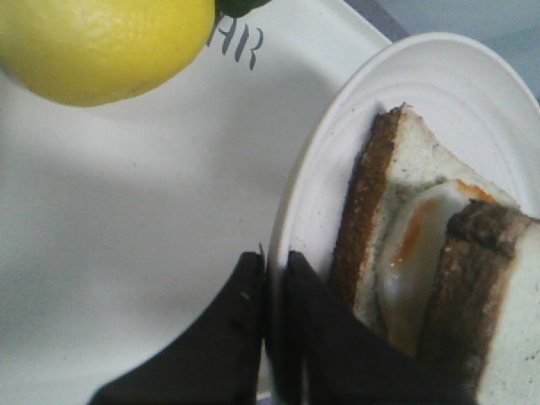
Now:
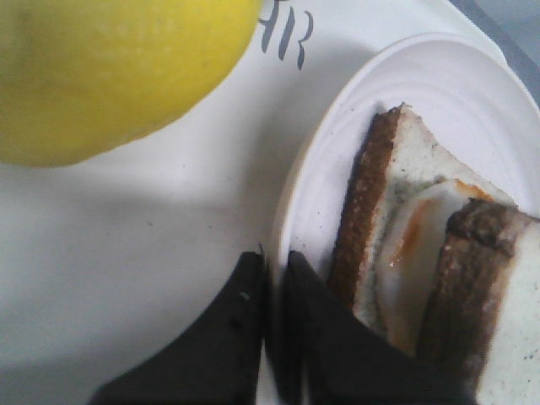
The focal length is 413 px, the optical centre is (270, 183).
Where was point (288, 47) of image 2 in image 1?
[243, 53]
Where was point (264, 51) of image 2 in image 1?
[224, 53]
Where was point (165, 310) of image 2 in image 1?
[143, 228]
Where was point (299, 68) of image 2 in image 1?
[251, 69]
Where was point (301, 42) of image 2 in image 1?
[253, 50]
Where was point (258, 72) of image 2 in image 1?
[218, 68]
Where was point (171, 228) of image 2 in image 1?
[149, 171]
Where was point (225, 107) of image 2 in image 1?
[192, 91]
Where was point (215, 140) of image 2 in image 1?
[184, 114]
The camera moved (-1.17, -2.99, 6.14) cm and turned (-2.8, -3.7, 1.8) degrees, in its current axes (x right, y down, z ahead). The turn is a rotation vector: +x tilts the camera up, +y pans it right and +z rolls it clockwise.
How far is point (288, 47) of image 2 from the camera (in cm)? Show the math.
Same point in image 1: (243, 53)
Lens distortion: small
Corrected for the turn = (243, 53) rotated by (2.8, 3.7, -1.8) degrees = (265, 31)
Parallax in x = 265 - 288 = -23 px
Pixels from centre = 265 - 270 = -5 px
Depth = (focal length * move right - pixels from centre * move ahead) / parallax = (413 * (-1.17) - (-5) * 6.14) / (-23) = (-483.21 - (-30.7)) / (-23) = -452.51 / (-23) = 19.7 cm
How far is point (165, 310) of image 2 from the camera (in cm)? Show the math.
Same point in image 1: (143, 228)
Lens distortion: small
Corrected for the turn = (143, 228) rotated by (2.8, 3.7, -1.8) degrees = (173, 211)
Parallax in y = 211 - 310 = -99 px
Pixels from centre = 211 - 183 = 28 px
Depth = (focal length * move down - pixels from centre * move ahead) / parallax = (413 * (-2.99) - 28 * 6.14) / (-99) = (-1234.87 - 171.92) / (-99) = -1406.79 / (-99) = 14.2 cm
